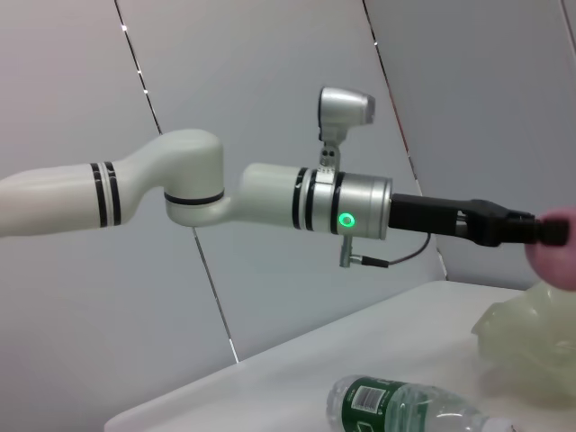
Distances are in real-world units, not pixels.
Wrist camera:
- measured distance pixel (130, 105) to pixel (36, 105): 5.1 in
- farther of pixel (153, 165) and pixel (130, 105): pixel (130, 105)
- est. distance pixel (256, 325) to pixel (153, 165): 18.4 in
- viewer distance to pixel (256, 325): 35.7 in
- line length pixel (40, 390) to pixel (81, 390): 2.2 in
